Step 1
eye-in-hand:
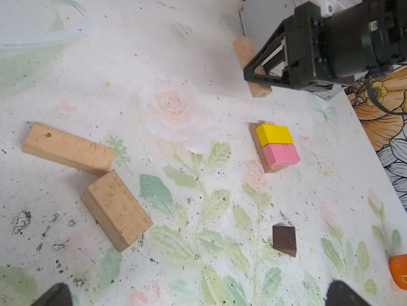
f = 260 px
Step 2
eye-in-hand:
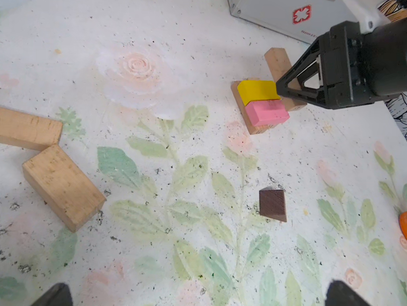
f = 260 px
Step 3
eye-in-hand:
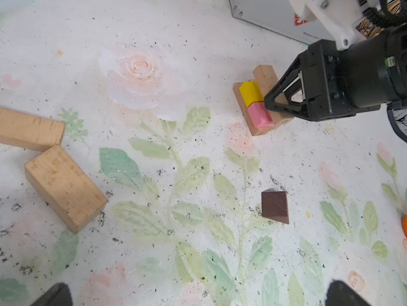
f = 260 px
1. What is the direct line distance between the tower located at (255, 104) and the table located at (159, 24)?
17 cm
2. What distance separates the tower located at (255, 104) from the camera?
35 cm
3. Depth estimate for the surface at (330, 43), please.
25 cm
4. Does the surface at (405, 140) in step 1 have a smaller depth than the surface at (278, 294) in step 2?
no
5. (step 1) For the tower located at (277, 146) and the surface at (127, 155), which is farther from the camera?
the tower located at (277, 146)
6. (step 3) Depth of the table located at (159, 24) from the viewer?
37 cm
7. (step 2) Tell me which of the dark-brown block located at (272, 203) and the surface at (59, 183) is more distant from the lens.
the dark-brown block located at (272, 203)
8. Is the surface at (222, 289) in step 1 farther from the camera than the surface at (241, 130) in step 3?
no
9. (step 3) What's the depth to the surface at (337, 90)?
24 cm
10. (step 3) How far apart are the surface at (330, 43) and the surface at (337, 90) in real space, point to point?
4 cm
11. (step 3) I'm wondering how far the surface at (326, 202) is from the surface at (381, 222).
11 cm
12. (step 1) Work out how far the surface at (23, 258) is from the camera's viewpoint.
20 cm
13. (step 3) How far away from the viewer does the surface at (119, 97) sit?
29 cm
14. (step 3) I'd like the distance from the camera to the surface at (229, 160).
32 cm
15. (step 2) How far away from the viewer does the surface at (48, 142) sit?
23 cm
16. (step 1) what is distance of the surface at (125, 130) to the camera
30 cm
